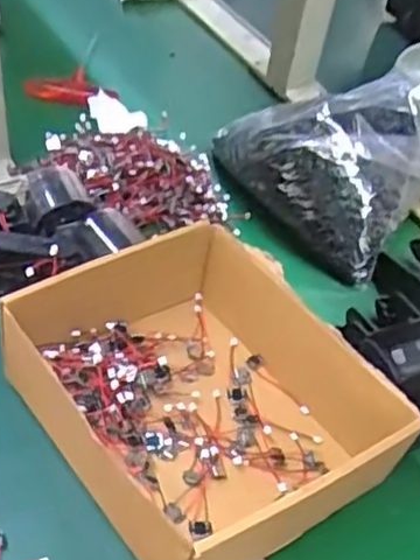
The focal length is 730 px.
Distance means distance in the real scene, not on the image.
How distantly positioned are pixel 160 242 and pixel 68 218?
0.288 ft

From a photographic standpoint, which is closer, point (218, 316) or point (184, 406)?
point (184, 406)

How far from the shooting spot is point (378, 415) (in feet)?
1.518

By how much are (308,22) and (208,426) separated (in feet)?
1.418

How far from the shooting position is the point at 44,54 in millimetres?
860

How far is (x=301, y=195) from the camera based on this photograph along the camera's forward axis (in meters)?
0.616

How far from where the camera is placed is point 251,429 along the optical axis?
0.486m

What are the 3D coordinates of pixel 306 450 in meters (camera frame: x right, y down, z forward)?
(0.064, 0.114, 0.482)

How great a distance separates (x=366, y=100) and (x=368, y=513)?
1.134 feet

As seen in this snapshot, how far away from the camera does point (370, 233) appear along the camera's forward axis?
60.9cm

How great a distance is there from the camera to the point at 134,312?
536 millimetres

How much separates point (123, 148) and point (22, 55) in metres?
0.281

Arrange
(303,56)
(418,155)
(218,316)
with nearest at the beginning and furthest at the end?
(218,316), (418,155), (303,56)

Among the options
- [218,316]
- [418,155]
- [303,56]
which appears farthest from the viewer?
[303,56]

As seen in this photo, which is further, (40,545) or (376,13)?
(376,13)

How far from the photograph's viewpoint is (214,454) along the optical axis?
0.465m

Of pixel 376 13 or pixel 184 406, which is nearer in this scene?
pixel 184 406

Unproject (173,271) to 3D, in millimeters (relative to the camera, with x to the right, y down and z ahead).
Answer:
(-27, -5, 535)

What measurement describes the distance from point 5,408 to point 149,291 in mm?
134

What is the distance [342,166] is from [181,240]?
6.32 inches

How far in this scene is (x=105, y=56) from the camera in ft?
3.109

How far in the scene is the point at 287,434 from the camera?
48.7 centimetres

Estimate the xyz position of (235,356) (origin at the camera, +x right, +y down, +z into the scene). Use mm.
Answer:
(18, 57, 535)
